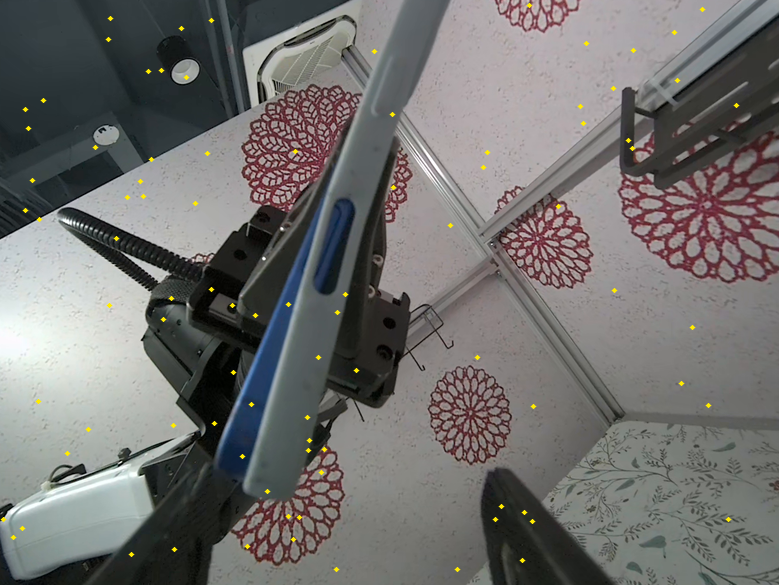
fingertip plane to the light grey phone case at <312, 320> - 0.4 in
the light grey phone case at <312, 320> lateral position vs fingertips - Left 0.3 in
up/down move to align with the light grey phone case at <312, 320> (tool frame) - Up 1.6 in
